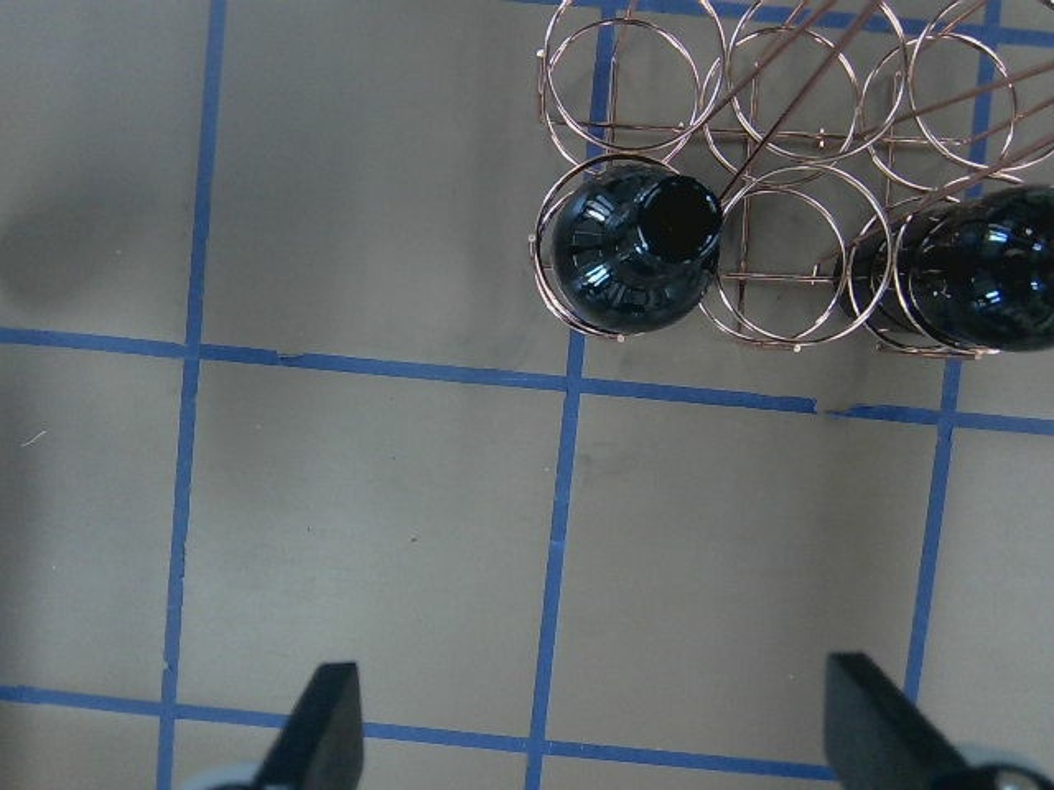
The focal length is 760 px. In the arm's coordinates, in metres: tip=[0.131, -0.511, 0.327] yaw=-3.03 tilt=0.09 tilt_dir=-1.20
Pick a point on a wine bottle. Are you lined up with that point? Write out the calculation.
Wine bottle: pixel (638, 231)
Going straight down, the gripper lands at: (564, 482)
Offset right in the picture ≈ 0.020 m
Offset up in the picture ≈ 0.107 m
Picture right, in the arm's axes = (cos(yaw), sin(yaw)) = (cos(-3.03), sin(-3.03)) = (-0.994, -0.111)
Picture up, in the arm's axes = (-sin(yaw), cos(yaw)) = (0.111, -0.994)
Move = offset right * picture right + offset up * picture up = 0.020 * (-0.994, -0.111) + 0.107 * (0.111, -0.994) = (-0.008, -0.109) m
New position = tip + move = (0.131, -0.511) + (-0.008, -0.109) = (0.123, -0.620) m
Length of the move = sqrt((-0.008)^2 + (-0.109)^2) = 0.109 m
Lined up (within 0.02 m)? 0.109 >= 0.02, so no
